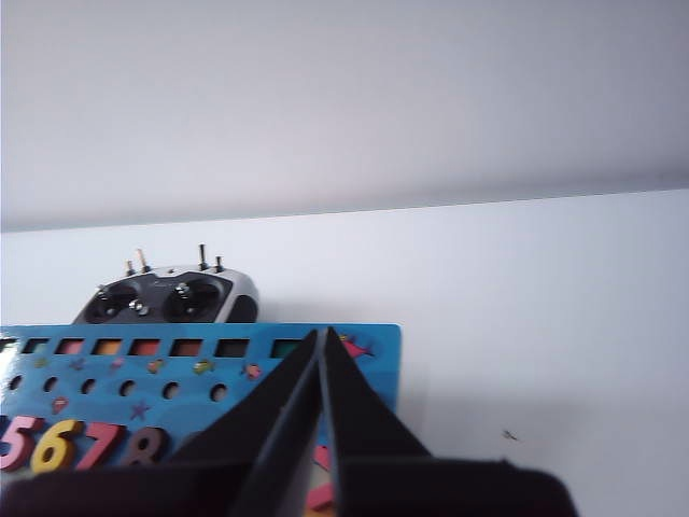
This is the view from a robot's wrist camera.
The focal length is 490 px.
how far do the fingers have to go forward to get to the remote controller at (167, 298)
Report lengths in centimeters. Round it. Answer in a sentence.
Along the tool axis, the remote controller at (167, 298) sits beyond the tool tip by 26 centimeters.
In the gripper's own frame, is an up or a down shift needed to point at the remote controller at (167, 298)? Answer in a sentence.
In the gripper frame, pointing straight at the remote controller at (167, 298) requires the gripper to move down.
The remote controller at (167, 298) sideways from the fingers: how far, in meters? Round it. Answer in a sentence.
The side-to-side move that centers the gripper on the remote controller at (167, 298) is 0.15 meters to the left.
